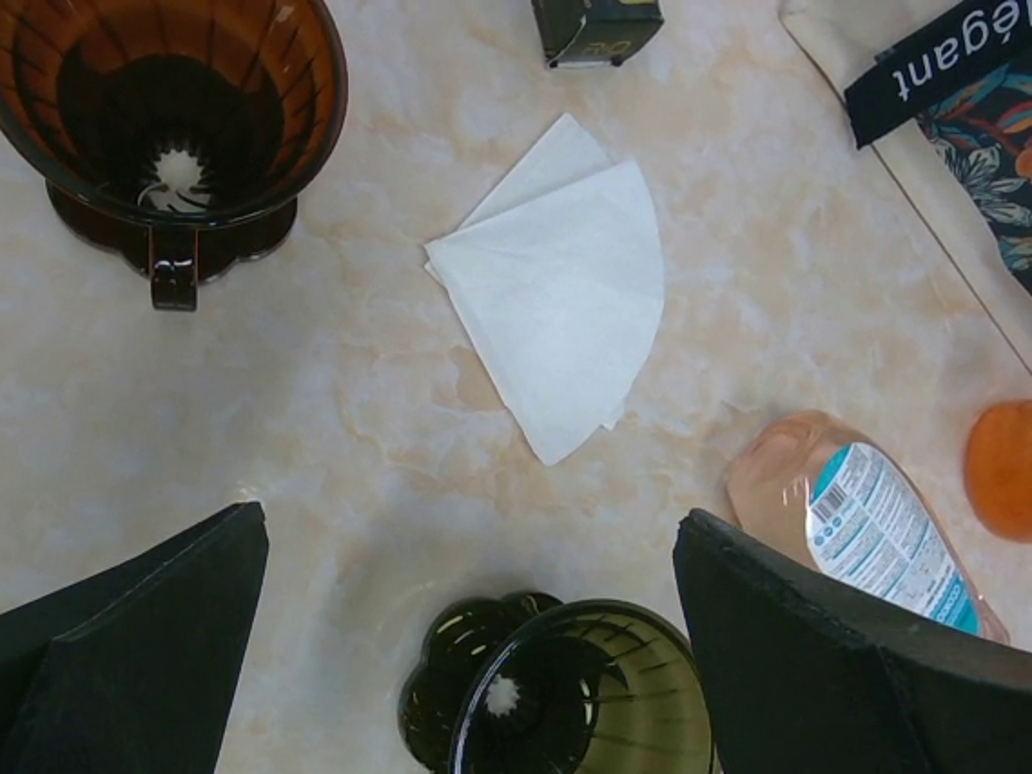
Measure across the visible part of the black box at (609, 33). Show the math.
Physical size ≈ 5.3 cm
Edge pixels: (541, 33), (653, 33)
Size in pixels = 653 - 541 = 112 px
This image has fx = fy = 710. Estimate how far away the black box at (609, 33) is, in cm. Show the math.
Depth = focal length · physical size / size in pixels = 710 · 5.3 / 112 = 33.6 cm
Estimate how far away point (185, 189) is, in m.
0.285
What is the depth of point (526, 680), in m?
0.314
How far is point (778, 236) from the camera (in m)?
0.395
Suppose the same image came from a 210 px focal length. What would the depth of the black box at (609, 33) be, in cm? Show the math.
Depth = focal length · physical size / size in pixels = 210 · 5.3 / 112 = 9.9 cm
